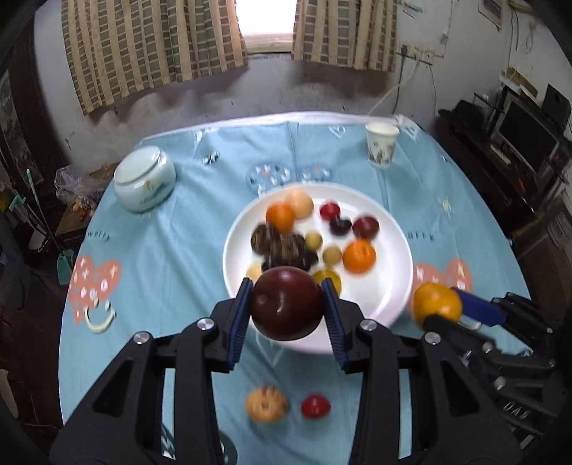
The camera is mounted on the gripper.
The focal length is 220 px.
camera depth of the white round plate located at 385,304: 24.6 cm
the point at 275,38 depth value: 69.1 cm
the dark red round plum located at 287,302 depth estimate: 9.9 cm
the point at 312,204 depth (from camera): 33.1 cm
